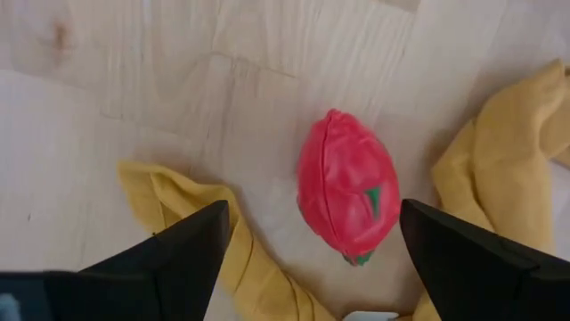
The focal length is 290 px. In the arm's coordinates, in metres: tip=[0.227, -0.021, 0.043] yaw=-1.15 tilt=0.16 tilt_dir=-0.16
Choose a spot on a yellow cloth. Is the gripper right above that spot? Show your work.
Yellow cloth: at (165, 195)
Going straight down, the gripper lands at: (305, 194)
Offset right in the picture ≈ -0.069 m
Offset up in the picture ≈ -0.009 m
Picture right, in the arm's axes = (cos(yaw), sin(yaw)) = (cos(-1.15), sin(-1.15)) = (0.408, -0.913)
Picture up, in the arm's axes = (-sin(yaw), cos(yaw)) = (0.913, 0.408)
Move = offset right · picture right + offset up · picture up = -0.069 · (0.408, -0.913) + (-0.009) · (0.913, 0.408) = (-0.036, 0.059) m
New position = tip + move = (0.227, -0.021) + (-0.036, 0.059) = (0.191, 0.038) m
Length of the move = √((-0.036)² + 0.059²) = 0.069 m
Lined up (within 0.02 m)? 0.069 ≥ 0.02, so no
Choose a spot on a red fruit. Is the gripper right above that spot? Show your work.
Red fruit: at (349, 195)
Going straight down, the gripper lands at: (305, 194)
Offset right in the picture ≈ 0.017 m
Offset up in the picture ≈ 0.002 m
Picture right, in the arm's axes = (cos(yaw), sin(yaw)) = (cos(-1.15), sin(-1.15)) = (0.408, -0.913)
Picture up, in the arm's axes = (-sin(yaw), cos(yaw)) = (0.913, 0.408)
Move = offset right · picture right + offset up · picture up = 0.017 · (0.408, -0.913) + 0.002 · (0.913, 0.408) = (0.009, -0.015) m
New position = tip + move = (0.227, -0.021) + (0.009, -0.015) = (0.236, -0.036) m
Length of the move = √(0.009² + (-0.015)²) = 0.017 m
Lined up (within 0.02 m)? 0.017 < 0.02, so yes
